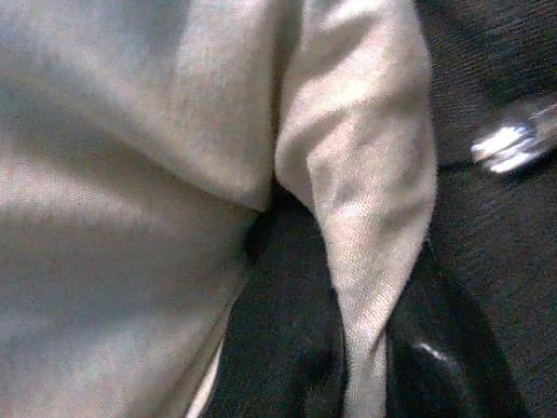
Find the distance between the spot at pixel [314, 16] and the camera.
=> 5.9 cm
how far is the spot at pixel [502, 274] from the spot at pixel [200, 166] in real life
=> 6.5 cm
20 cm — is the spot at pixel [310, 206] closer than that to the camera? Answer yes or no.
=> yes
